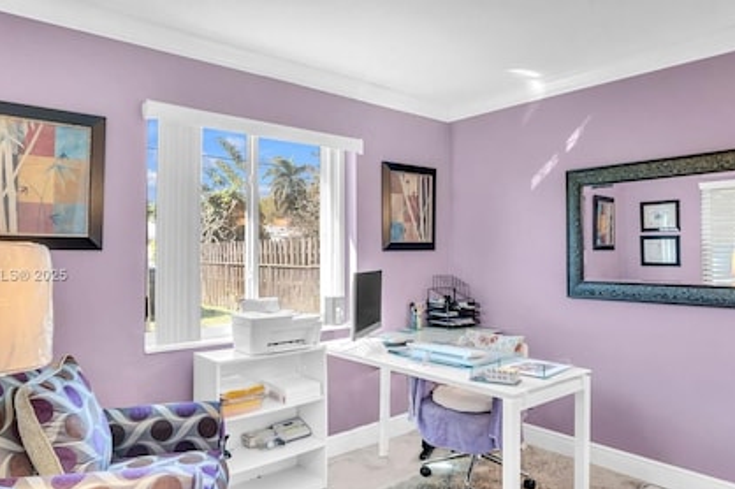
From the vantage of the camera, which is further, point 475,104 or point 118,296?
point 475,104

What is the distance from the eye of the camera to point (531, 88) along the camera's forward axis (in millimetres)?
3619

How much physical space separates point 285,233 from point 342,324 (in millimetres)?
716

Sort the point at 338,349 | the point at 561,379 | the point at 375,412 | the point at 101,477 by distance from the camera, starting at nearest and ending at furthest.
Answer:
1. the point at 101,477
2. the point at 561,379
3. the point at 338,349
4. the point at 375,412

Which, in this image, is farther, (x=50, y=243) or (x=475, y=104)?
(x=475, y=104)

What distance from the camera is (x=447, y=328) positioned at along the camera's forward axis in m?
3.85

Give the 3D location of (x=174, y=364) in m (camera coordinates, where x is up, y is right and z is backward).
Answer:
(-0.66, -1.03, -2.91)

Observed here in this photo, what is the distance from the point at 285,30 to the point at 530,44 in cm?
133

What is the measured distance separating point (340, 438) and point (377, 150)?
6.63 feet

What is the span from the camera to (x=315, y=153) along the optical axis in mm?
3646

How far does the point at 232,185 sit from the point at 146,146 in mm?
543

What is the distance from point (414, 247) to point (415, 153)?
0.72 metres

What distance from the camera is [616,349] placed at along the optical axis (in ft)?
10.4

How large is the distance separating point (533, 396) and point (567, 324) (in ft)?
4.30

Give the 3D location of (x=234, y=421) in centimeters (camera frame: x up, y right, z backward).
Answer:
(-98, -73, -293)

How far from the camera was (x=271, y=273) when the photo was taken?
3.40 m

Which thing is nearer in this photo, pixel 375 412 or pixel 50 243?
pixel 50 243

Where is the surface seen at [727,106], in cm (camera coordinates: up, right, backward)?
(73, 192, -274)

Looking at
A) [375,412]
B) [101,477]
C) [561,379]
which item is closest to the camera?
[101,477]

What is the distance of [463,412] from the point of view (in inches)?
111

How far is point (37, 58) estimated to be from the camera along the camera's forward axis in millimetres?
2583

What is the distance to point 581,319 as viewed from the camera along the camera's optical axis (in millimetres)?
3363

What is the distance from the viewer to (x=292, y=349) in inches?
116
